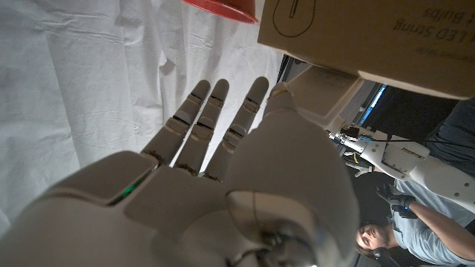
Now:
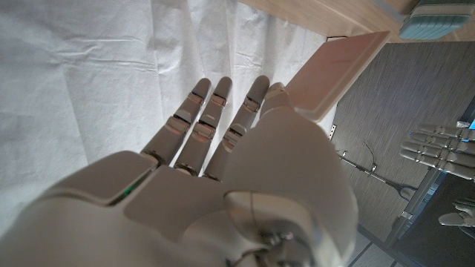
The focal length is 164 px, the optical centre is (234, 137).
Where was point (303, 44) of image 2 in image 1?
[246, 34]
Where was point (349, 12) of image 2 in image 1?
hidden
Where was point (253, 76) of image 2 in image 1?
[205, 54]
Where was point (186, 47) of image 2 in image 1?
[148, 27]
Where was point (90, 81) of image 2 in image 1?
[69, 46]
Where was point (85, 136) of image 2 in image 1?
[64, 89]
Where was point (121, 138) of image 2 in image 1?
[94, 94]
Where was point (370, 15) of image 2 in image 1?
hidden
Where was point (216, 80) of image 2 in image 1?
[173, 55]
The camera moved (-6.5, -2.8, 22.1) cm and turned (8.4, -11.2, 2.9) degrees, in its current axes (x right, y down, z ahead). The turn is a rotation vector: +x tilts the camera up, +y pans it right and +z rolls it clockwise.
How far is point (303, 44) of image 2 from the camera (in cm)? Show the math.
Match in image 1: (246, 34)
Lens distortion: small, but non-square pixels can throw off triangulation
Depth ≈ 64.2 cm
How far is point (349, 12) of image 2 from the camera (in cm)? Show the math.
Match in image 1: hidden, so can't triangulate
Depth ≈ 42.2 cm
